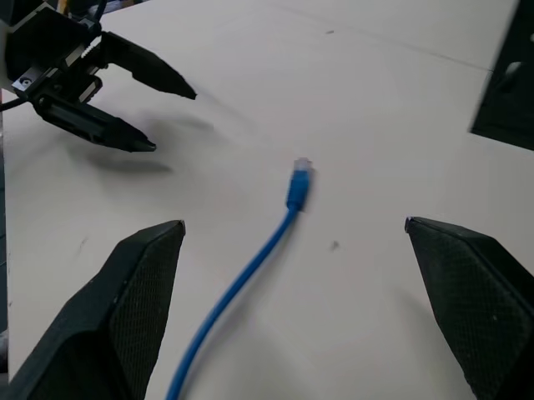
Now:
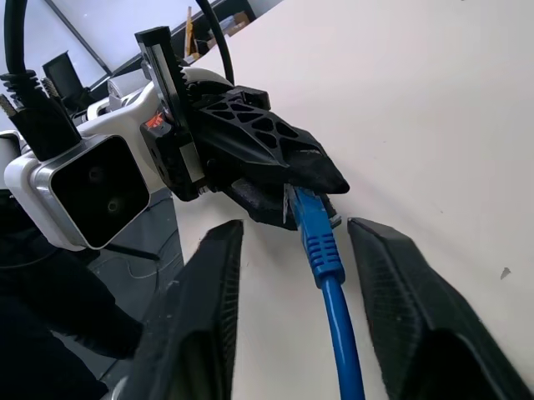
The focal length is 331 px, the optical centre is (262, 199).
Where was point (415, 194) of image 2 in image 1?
[269, 172]
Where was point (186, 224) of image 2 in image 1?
[22, 190]
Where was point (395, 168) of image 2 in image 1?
[256, 150]
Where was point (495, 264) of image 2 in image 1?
[326, 229]
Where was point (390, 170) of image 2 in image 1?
[251, 151]
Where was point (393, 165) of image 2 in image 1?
[254, 147]
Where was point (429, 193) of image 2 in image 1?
[281, 172]
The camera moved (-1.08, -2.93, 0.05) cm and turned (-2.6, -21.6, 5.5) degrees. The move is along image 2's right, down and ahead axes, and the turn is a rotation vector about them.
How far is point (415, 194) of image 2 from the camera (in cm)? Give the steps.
Match in image 1: (269, 172)
Lens distortion: small
Corrected for the turn = (269, 172) rotated by (2.6, 21.6, -5.5) degrees = (398, 147)
Disparity in y = 147 - 194 = -47 px
Pixels from centre = 147 - 199 = -52 px
Depth = (focal length * move down - pixels from centre * move ahead) / disparity = (331 * (-2.93) - (-52) * 0.05) / (-47) = (-969.83 - (-2.6)) / (-47) = -967.23 / (-47) = 20.6 cm
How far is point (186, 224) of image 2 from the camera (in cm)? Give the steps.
Match in image 1: (22, 190)
Lens distortion: small
Corrected for the turn = (22, 190) rotated by (2.6, 21.6, -5.5) degrees = (177, 191)
Disparity in y = 191 - 224 = -33 px
Pixels from centre = 191 - 199 = -8 px
Depth = (focal length * move down - pixels from centre * move ahead) / disparity = (331 * (-2.93) - (-8) * 0.05) / (-33) = (-969.83 - (-0.4)) / (-33) = -969.43 / (-33) = 29.4 cm
